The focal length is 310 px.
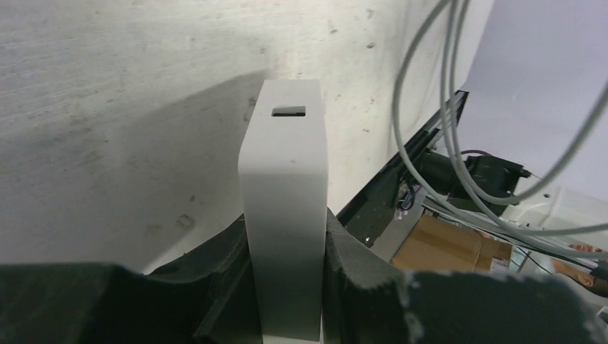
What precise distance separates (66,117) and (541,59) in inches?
30.46

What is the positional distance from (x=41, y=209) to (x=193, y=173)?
53 mm

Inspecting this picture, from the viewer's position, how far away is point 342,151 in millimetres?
257

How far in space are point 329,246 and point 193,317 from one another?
4.8cm

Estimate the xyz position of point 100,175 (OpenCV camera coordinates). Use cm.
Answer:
(-6.6, 0.0, 10.0)

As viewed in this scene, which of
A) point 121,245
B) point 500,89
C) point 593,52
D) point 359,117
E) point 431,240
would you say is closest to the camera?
point 121,245

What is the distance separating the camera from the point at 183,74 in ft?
0.363

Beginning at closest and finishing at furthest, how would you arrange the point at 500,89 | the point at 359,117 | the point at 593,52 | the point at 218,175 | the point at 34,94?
the point at 34,94, the point at 218,175, the point at 359,117, the point at 593,52, the point at 500,89

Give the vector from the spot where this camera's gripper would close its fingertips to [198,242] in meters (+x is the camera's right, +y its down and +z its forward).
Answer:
(-0.046, 0.016, 0.004)

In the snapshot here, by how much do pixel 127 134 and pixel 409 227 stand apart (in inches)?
32.13

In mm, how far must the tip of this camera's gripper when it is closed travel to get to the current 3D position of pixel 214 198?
38

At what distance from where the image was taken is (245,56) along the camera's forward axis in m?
0.131

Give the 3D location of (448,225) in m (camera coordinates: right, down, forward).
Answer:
(0.431, 0.146, 0.911)

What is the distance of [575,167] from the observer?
2.136 ft

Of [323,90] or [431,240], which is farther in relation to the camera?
[431,240]

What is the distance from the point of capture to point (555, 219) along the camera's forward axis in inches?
16.40

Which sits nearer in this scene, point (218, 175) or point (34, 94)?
point (34, 94)

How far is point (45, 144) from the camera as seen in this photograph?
84 mm

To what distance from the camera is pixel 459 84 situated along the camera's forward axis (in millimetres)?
600

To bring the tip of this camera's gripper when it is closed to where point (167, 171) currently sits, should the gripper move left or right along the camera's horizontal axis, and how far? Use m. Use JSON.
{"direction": "left", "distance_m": 0.048}

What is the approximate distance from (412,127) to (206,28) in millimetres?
363

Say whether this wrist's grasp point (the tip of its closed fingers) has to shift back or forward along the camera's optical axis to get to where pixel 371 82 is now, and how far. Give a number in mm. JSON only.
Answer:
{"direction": "forward", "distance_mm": 99}

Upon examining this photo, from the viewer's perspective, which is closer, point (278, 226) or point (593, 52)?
point (278, 226)

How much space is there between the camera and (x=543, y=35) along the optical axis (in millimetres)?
584

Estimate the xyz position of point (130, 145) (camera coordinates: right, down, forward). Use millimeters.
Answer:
(-58, -10, 104)

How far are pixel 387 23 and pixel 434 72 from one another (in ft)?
0.672

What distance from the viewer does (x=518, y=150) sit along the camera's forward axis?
70.1 centimetres
